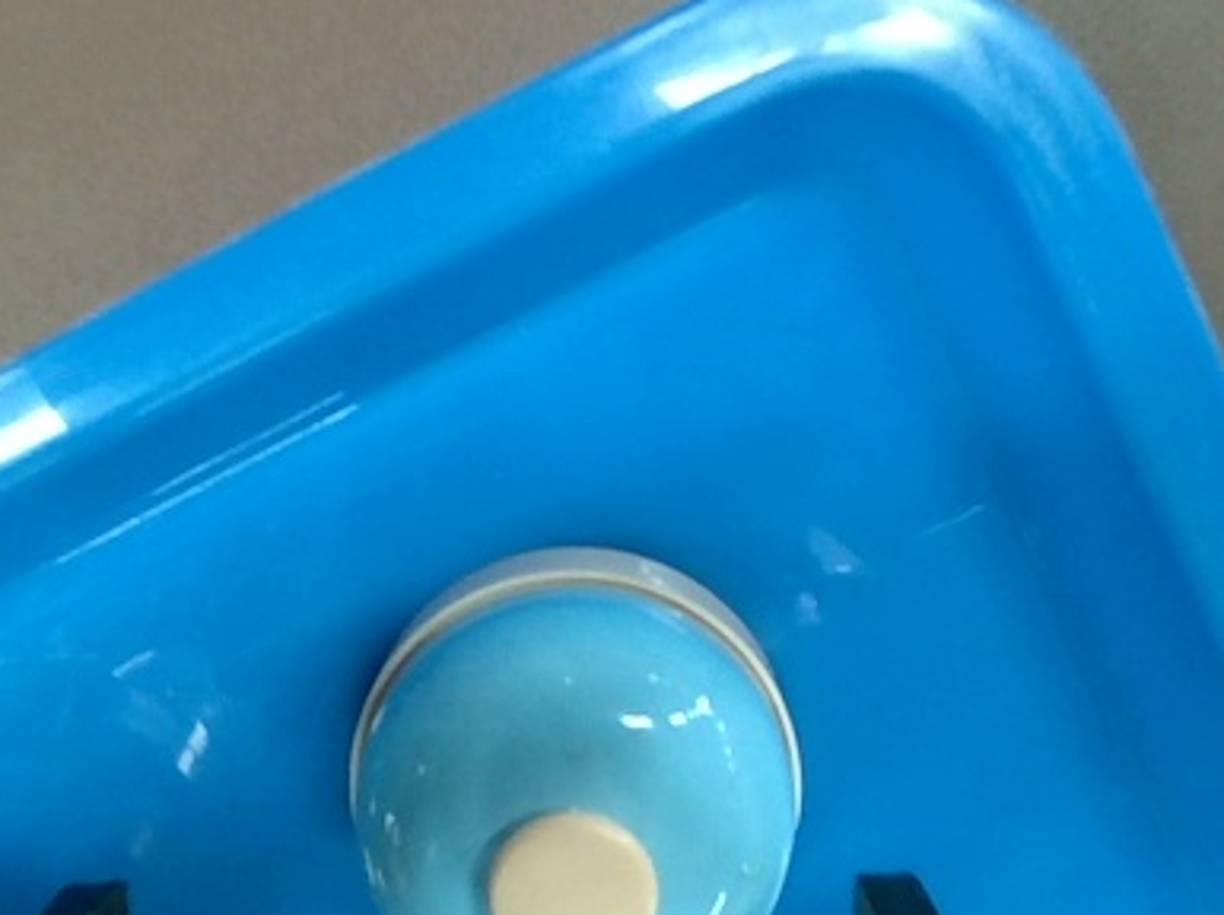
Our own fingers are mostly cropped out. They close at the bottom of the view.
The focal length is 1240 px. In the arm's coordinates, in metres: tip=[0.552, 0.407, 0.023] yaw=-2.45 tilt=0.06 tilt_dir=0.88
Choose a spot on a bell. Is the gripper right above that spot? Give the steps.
Bell: pixel (573, 783)
Spot straight below the gripper: (491, 900)
Offset right in the image ≈ 0.012 m
Offset up in the image ≈ 0.021 m
Image right, in the arm's axes = (cos(yaw), sin(yaw)) = (cos(-2.45), sin(-2.45)) = (-0.770, -0.638)
Image up, in the arm's axes = (-sin(yaw), cos(yaw)) = (0.638, -0.770)
Move = offset right · image right + offset up · image up = 0.012 · (-0.770, -0.638) + 0.021 · (0.638, -0.770) = (0.004, -0.024) m
Target = tip + move = (0.552, 0.407) + (0.004, -0.024) = (0.556, 0.383) m
Length of the move = √(0.004² + (-0.024)²) = 0.024 m
Lined up (within 0.02 m)? 0.024 ≥ 0.02, so no
